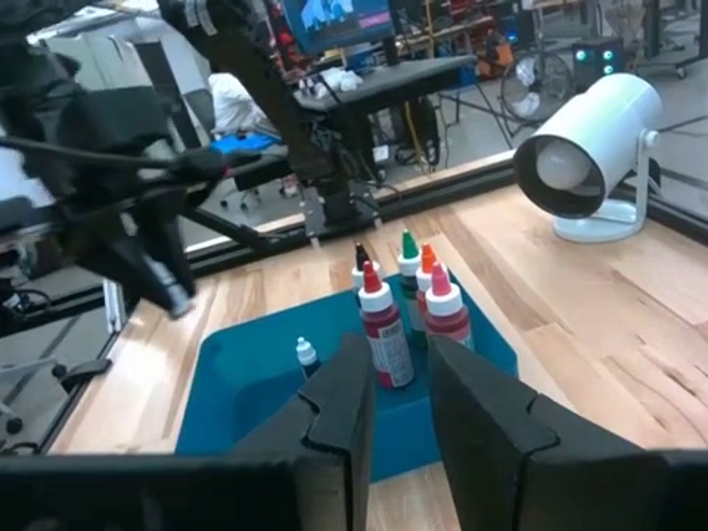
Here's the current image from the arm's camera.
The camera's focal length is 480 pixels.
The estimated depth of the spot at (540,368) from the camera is 41.3 centimeters.
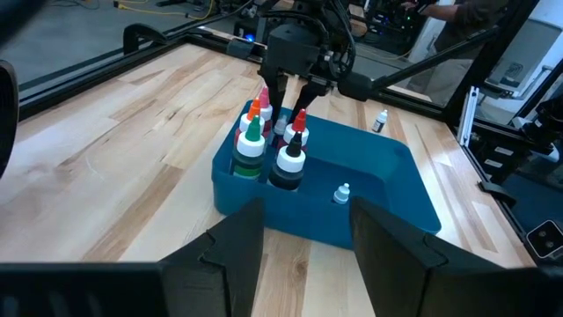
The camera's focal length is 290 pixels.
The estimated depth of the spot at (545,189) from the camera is 122.6 centimeters.
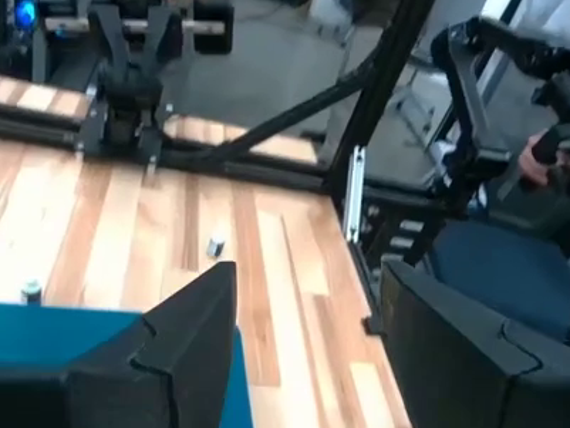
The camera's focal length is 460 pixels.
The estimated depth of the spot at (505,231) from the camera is 158.3 centimeters.
